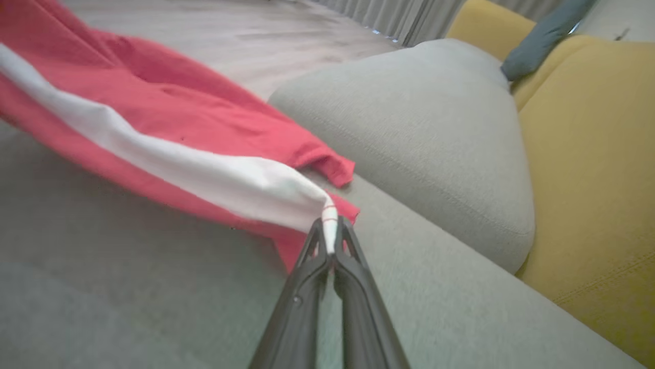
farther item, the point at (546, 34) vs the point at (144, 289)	the point at (546, 34)
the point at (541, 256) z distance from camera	412 millimetres
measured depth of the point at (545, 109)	807 millimetres
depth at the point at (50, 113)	119 millimetres
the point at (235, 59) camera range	1312 millimetres
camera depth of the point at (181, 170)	113 millimetres
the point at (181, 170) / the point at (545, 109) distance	1088 millimetres
